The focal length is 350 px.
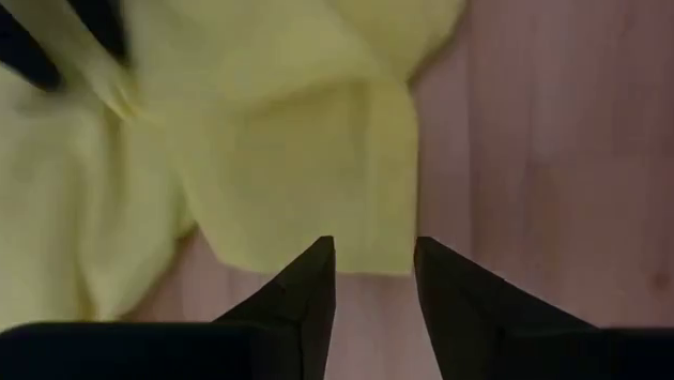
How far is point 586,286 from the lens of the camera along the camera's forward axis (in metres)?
0.12

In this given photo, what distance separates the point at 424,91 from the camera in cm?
13.0

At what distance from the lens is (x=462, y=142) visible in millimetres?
129

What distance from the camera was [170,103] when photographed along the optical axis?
0.13 meters

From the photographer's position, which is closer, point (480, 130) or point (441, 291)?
point (441, 291)

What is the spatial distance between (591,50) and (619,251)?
0.07m

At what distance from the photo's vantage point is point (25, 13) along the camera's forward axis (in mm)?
124

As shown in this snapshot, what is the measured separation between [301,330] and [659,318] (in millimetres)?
137

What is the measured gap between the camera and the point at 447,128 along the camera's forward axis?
0.423 feet

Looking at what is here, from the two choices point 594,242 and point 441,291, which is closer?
point 441,291

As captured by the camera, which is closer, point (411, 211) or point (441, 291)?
point (441, 291)

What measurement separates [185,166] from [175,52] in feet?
0.14

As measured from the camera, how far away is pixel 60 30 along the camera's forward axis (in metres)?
0.13

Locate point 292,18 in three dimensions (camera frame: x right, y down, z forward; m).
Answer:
(-0.015, -0.059, 0.119)

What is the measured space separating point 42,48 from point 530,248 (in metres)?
0.19

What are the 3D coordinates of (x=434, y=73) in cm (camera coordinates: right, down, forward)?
(3.6, -4.3, 12.9)

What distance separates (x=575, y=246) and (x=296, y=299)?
0.11 metres

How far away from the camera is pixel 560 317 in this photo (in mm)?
60

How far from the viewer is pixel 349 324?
5.37 inches

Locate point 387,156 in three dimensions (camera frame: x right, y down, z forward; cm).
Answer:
(1.9, -1.2, 12.8)

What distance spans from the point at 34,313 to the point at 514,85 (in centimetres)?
20.6
